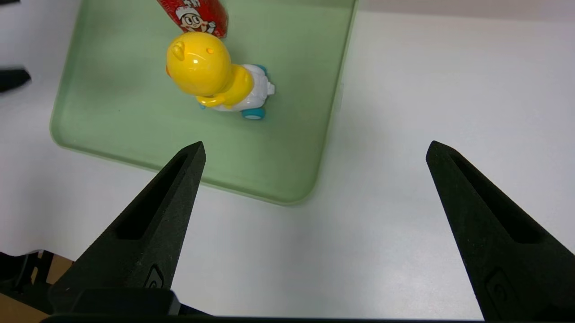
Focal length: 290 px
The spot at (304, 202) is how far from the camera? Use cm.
31 cm

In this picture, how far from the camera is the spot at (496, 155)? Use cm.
27 cm

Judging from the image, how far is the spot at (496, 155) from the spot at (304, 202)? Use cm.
19 cm

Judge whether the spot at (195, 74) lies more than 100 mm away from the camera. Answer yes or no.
yes

